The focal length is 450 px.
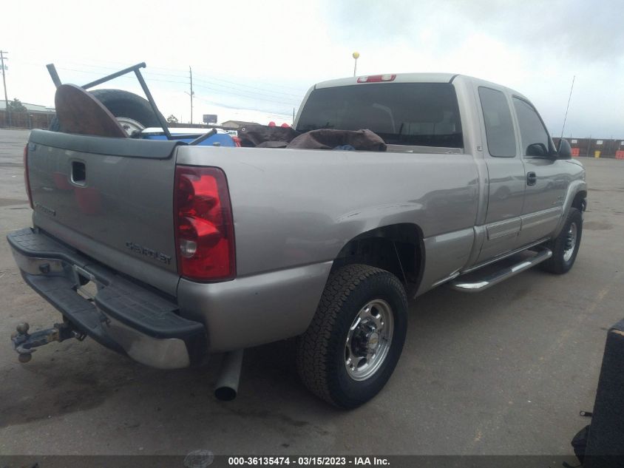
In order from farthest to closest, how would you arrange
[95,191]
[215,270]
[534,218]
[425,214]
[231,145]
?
[534,218]
[231,145]
[425,214]
[95,191]
[215,270]

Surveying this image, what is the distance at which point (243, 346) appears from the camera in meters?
2.09

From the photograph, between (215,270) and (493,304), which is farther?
(493,304)

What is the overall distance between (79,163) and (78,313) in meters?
0.80

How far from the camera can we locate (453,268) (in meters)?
3.32

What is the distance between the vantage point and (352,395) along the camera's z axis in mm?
2566

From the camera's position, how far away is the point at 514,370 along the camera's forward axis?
3176 mm

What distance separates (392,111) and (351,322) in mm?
2039

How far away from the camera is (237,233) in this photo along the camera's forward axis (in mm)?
1896

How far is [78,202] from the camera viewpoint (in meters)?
2.47

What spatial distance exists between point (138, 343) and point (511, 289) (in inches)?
164

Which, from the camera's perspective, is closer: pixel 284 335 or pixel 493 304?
pixel 284 335

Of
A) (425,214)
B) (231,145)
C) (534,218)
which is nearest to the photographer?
(425,214)

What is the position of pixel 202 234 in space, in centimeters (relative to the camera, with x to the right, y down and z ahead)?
(-45, 0, 187)

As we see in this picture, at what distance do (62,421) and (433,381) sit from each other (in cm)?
223

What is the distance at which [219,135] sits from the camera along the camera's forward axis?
11.8 feet

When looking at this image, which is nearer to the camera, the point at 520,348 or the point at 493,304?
the point at 520,348

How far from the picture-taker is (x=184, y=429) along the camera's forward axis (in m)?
2.43

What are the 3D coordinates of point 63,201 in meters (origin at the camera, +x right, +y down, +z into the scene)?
(-1.44, -0.19, 2.62)

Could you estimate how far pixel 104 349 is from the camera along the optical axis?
10.6ft

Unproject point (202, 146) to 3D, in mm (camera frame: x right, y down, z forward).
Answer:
(-453, -362, 1878)

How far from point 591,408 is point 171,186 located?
2.77m

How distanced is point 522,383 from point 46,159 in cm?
336
